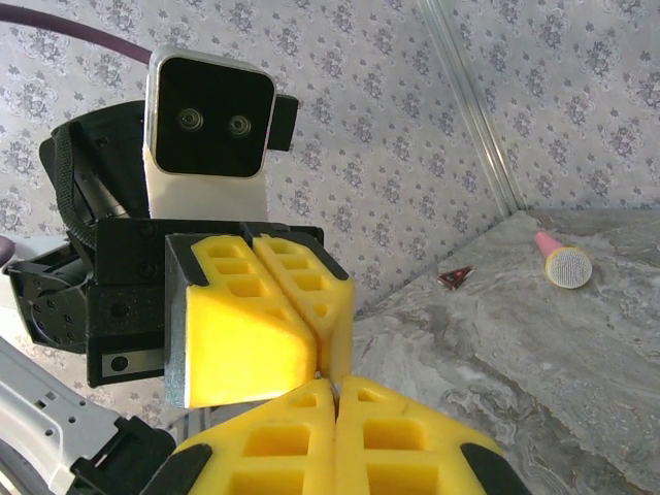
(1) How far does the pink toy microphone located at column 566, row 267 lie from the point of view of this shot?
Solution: 493 mm.
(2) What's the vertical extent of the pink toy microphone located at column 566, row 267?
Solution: 48 mm.
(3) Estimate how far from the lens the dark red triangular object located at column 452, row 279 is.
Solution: 661 mm.
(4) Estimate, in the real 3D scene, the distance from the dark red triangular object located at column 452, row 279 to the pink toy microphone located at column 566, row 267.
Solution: 193 mm.
